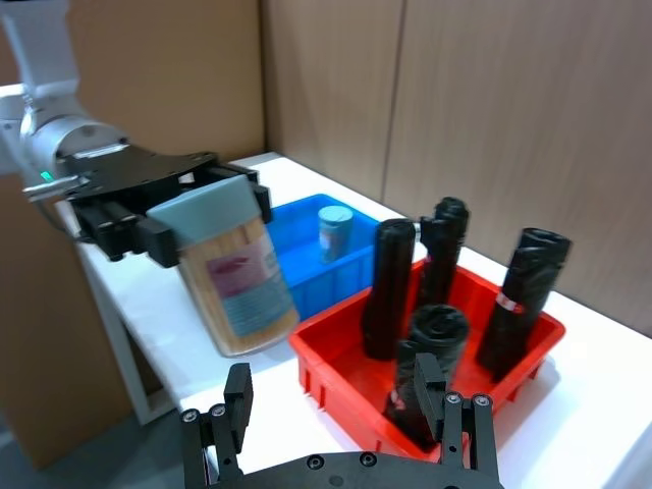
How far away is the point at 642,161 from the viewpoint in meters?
0.45

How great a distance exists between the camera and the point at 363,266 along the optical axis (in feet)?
1.76

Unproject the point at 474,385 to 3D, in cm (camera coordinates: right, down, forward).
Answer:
(16.2, 15.2, 43.1)

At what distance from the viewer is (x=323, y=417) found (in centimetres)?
39.4

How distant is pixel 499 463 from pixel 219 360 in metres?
0.30

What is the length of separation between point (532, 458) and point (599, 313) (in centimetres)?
28.0

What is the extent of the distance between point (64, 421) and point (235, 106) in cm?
85.7

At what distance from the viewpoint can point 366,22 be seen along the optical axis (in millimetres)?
672

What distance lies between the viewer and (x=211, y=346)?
46.7 centimetres

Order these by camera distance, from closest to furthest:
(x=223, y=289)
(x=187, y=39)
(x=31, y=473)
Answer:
1. (x=223, y=289)
2. (x=187, y=39)
3. (x=31, y=473)

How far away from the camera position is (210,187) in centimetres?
17.8

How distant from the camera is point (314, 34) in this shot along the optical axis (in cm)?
77.0

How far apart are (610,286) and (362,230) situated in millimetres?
338

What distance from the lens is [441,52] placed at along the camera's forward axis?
0.59 m

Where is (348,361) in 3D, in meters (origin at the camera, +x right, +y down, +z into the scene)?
(0.028, 0.131, 0.452)

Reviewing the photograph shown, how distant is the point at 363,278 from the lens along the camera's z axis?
1.801 ft

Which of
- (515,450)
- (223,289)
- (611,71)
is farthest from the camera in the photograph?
(611,71)

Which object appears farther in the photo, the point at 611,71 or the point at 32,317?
the point at 32,317

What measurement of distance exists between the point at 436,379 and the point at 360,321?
310mm

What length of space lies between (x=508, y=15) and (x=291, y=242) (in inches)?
16.99

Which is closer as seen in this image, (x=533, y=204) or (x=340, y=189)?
(x=533, y=204)

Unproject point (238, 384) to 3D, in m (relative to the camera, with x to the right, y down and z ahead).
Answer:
(-0.032, 0.052, 0.150)

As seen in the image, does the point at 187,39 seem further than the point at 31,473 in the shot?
No
